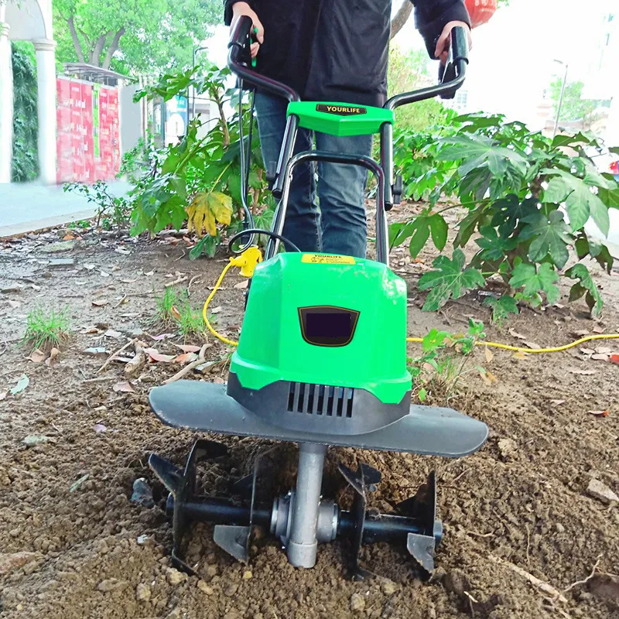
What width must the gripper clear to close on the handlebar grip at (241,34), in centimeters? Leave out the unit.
3.7

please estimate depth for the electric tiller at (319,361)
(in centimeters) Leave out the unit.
162.6

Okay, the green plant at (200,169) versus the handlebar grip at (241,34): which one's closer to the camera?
handlebar grip

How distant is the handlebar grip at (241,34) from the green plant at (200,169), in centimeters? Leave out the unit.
151.1

